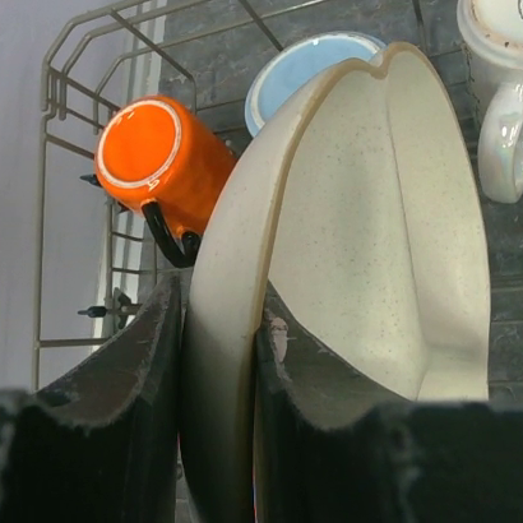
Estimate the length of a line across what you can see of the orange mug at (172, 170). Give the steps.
Physical size ≈ 8.0 cm
Edges: (134, 209), (211, 132)
Apparent size = √((211 - 134)² + (209 - 132)²) = 109 px
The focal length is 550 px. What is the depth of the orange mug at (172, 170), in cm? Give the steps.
Distance = focal length × physical size / apparent size = 550 × 8.0 / 109 = 40.4 cm
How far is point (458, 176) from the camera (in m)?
0.236
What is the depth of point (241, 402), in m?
0.100
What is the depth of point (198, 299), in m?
0.113
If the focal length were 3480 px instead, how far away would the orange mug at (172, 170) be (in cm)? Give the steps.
Distance = focal length × physical size / apparent size = 3480 × 8.0 / 109 = 255.4 cm
